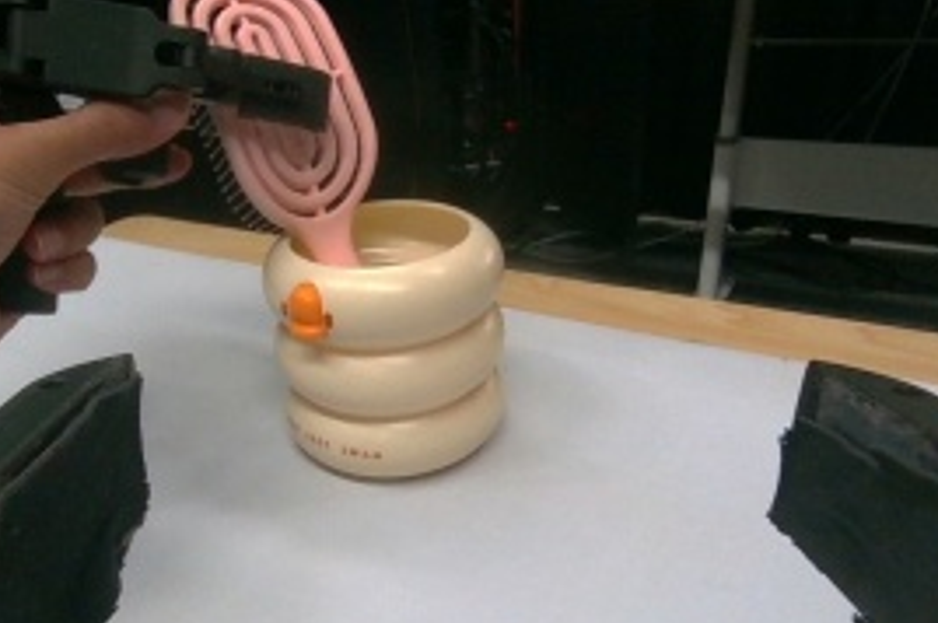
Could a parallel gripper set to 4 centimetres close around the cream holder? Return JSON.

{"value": false}

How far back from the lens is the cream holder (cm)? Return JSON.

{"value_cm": 29.0}

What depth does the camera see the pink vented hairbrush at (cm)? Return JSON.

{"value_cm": 31.3}

